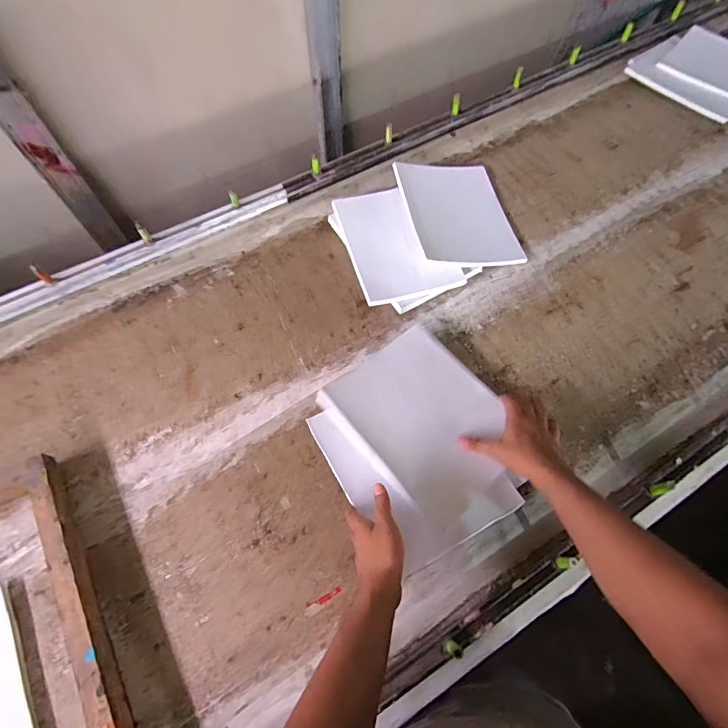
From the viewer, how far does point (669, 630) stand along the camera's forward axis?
38.9 centimetres

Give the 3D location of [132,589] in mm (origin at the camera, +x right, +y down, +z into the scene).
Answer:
(-327, 319, 590)

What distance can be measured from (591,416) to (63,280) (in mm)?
961

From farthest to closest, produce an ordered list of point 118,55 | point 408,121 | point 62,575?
point 408,121 > point 118,55 > point 62,575

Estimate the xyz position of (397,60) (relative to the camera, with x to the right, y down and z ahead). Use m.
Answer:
(0.100, -0.895, 1.229)

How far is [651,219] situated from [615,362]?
34.6 centimetres

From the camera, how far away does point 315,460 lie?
671mm

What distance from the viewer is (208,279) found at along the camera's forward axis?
0.807m

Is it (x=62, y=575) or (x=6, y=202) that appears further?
(x=6, y=202)

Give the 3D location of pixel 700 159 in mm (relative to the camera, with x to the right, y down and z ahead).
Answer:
(726, -442, 901)

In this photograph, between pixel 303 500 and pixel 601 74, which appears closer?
pixel 303 500

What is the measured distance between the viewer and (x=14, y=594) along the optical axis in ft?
1.896

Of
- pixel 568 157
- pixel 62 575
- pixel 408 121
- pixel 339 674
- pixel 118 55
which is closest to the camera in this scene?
pixel 339 674

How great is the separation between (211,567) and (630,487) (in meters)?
0.635

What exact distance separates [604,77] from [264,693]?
4.613ft

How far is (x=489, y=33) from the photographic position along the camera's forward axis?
118.6cm

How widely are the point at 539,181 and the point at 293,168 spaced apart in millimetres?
701

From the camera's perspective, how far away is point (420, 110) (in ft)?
3.746

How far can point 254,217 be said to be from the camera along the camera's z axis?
34.18 inches

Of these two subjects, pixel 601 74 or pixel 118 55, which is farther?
pixel 601 74

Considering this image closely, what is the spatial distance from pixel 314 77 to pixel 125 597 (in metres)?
1.176

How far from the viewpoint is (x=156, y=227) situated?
111.0 centimetres

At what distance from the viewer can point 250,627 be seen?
1.878 feet
